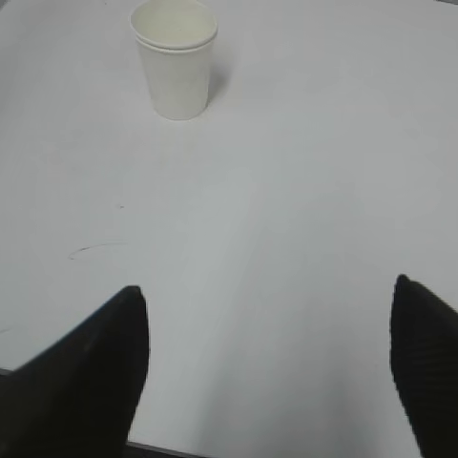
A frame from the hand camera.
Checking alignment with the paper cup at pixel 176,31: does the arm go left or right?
Left
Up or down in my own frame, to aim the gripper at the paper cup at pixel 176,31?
Up
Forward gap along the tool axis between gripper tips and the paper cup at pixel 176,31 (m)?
Roughly 0.365 m
